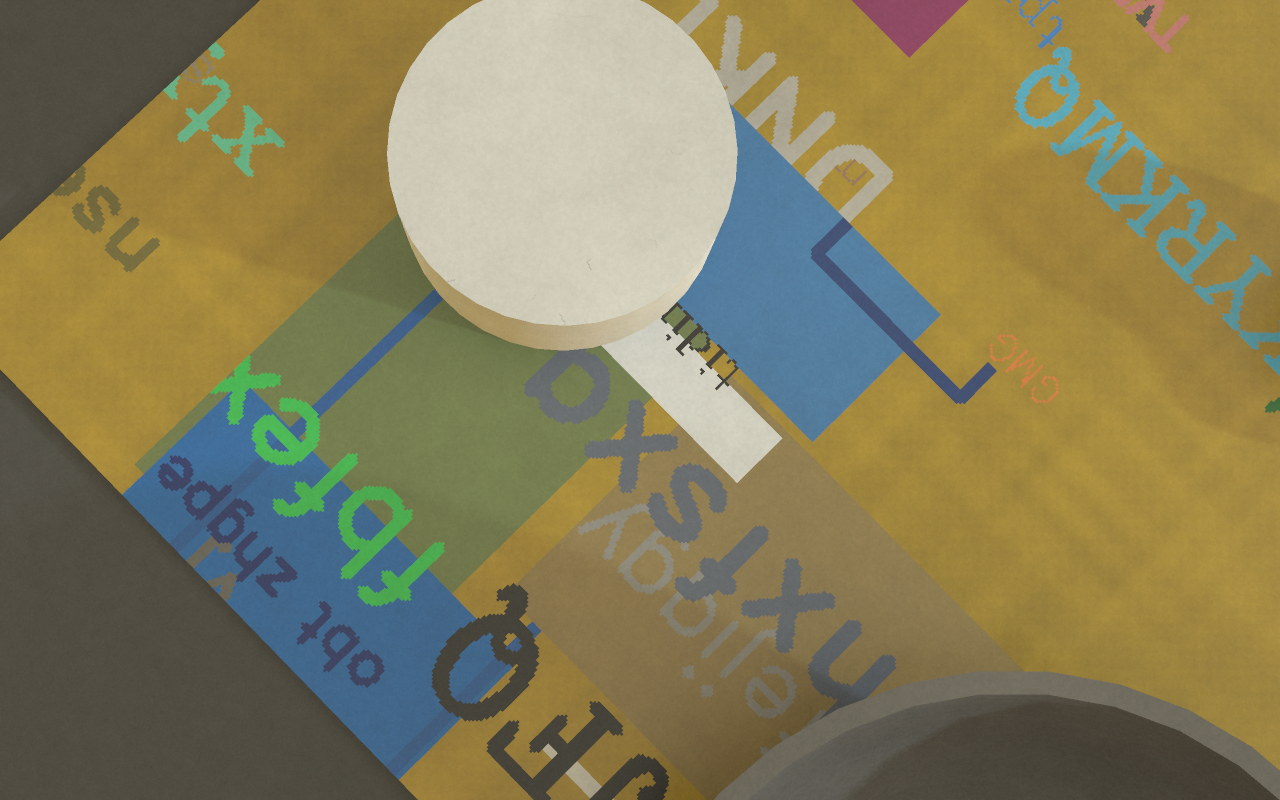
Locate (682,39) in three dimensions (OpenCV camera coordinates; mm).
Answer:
(6, -50, 287)

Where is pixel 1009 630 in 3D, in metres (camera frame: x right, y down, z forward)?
(0.055, 0.035, 0.308)

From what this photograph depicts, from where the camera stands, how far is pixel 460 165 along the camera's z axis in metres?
0.28

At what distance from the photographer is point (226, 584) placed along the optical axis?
0.997 feet

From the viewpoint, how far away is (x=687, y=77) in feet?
0.94

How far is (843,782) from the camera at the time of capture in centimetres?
28.9

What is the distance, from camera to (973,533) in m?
0.31

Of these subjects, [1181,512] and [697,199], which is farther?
[1181,512]

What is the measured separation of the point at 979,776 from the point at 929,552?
35 millimetres

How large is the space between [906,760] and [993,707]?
1.8 centimetres

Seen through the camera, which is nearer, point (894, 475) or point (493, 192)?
point (493, 192)

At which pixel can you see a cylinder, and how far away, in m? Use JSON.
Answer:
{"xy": [562, 167], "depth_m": 0.285}

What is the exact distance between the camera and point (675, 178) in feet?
0.94

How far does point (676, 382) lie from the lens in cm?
31.0

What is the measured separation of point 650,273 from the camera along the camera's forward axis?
0.931ft

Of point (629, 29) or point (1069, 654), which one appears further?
point (1069, 654)

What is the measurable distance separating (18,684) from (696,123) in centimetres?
12.9

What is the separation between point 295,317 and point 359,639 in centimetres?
4.9
